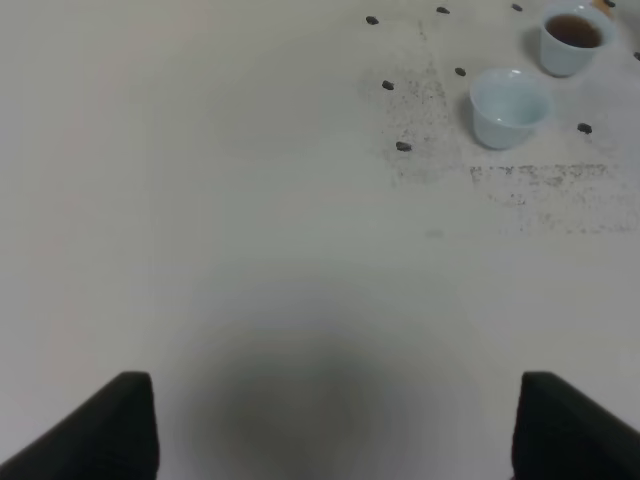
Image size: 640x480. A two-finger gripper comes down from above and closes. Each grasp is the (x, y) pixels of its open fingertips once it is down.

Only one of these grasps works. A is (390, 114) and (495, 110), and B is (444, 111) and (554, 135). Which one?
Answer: B

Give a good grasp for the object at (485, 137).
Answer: [[446, 108], [553, 147]]

